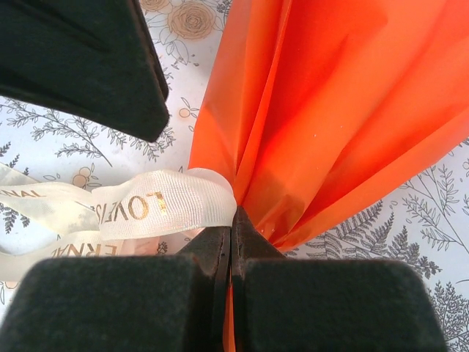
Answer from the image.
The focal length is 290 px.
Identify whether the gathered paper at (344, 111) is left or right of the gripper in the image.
right
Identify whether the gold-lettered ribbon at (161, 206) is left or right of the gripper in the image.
left
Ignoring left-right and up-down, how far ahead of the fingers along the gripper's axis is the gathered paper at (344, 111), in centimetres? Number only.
3.8
